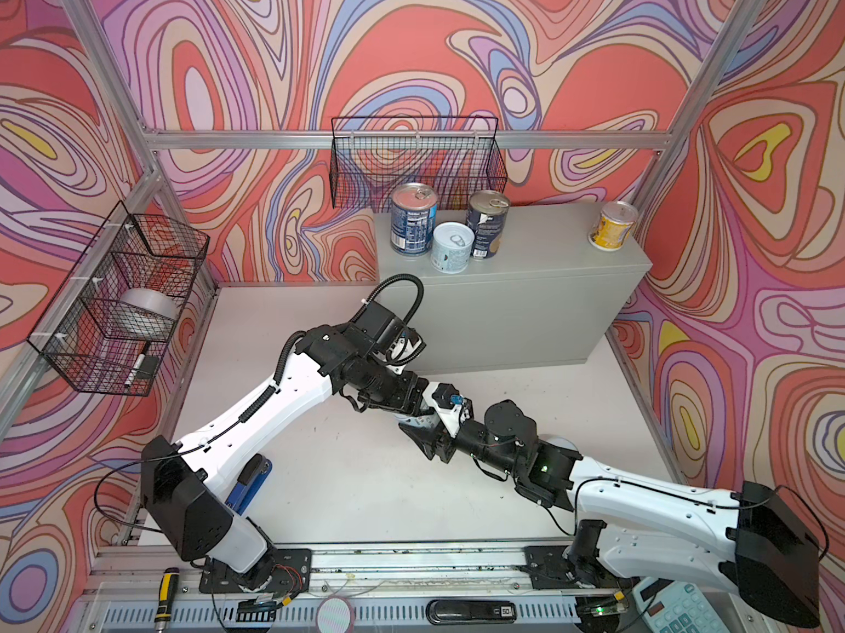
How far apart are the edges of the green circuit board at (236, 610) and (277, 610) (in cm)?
7.3
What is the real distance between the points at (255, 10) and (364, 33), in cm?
21.2
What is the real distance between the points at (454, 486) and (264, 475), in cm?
40.4
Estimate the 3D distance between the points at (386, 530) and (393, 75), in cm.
94.2
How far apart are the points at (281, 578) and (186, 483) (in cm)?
44.5
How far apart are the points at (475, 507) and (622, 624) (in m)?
0.30
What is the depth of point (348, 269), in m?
1.24
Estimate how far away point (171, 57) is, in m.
0.81
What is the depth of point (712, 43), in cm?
80.4
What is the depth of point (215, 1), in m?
0.75
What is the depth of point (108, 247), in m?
0.77
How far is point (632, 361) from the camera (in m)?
1.11
